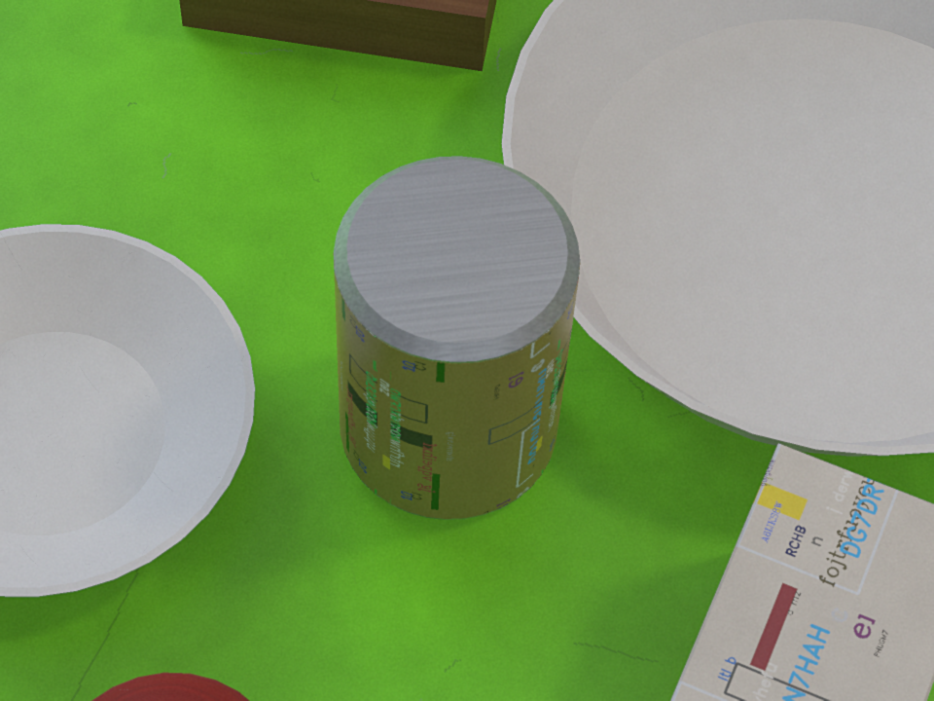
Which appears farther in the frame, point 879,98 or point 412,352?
point 879,98

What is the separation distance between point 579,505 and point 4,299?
0.21 metres

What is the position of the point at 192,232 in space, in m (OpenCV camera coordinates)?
(-0.099, -0.042, 0.777)

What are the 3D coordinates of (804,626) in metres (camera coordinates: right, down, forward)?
(0.097, 0.080, 0.625)

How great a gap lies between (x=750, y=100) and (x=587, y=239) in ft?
0.29

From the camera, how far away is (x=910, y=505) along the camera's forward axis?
0.65 m

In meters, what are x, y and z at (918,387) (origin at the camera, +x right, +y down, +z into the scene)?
(0.157, 0.013, 0.749)

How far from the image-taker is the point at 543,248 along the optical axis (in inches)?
25.43

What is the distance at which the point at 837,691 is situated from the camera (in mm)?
615

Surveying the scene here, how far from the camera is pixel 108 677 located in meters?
0.69

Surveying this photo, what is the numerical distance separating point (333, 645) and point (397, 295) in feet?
0.42

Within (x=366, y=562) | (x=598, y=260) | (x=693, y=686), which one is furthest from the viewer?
(x=598, y=260)

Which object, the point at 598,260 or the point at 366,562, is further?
the point at 598,260

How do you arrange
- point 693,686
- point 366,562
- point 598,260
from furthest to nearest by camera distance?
point 598,260
point 366,562
point 693,686

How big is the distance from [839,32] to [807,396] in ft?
0.54

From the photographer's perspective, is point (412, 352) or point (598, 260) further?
point (598, 260)

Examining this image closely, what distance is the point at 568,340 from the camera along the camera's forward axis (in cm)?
67.0

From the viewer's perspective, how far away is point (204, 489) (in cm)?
70.0

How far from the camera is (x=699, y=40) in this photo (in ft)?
2.71

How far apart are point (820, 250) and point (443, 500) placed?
0.17 metres

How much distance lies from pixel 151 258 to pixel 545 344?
16.9cm

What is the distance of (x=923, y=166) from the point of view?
79.8 cm

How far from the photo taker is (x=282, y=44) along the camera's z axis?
82.3 centimetres
